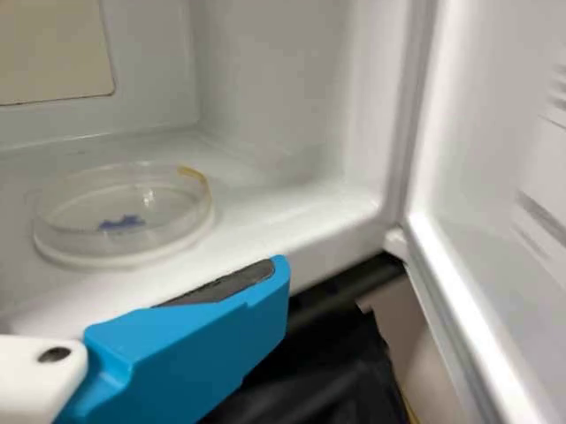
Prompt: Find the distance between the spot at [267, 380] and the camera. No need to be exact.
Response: 26 centimeters

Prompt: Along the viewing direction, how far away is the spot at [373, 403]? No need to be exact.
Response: 26 centimeters

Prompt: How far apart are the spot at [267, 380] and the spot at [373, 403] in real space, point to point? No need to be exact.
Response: 7 centimeters

